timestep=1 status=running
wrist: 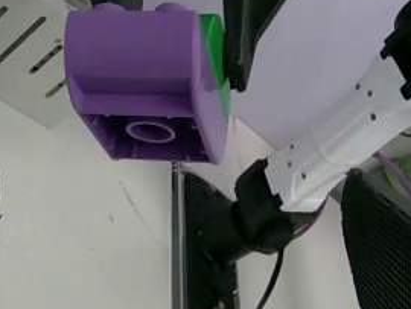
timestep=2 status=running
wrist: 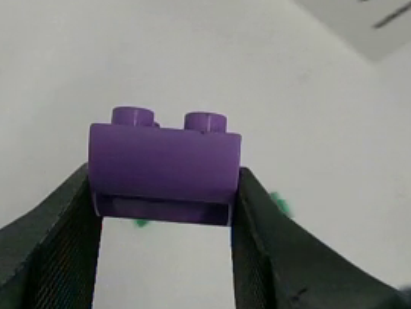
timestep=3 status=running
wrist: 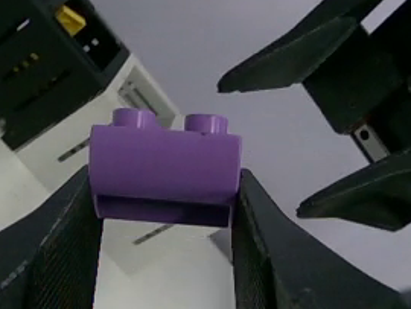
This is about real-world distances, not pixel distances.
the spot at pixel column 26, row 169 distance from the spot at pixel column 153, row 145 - 0.528 meters
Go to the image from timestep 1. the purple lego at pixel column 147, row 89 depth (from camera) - 0.140 meters
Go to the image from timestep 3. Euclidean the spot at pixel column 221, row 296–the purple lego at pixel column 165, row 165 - 0.739 meters
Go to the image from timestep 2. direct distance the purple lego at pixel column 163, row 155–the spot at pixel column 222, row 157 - 0.012 meters
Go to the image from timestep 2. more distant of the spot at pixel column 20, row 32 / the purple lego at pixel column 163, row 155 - the spot at pixel column 20, row 32
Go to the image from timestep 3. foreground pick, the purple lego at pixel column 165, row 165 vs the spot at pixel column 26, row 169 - the purple lego at pixel column 165, row 165
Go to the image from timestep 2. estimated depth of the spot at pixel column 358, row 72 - 0.584 meters
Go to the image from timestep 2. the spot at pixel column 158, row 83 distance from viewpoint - 0.457 meters
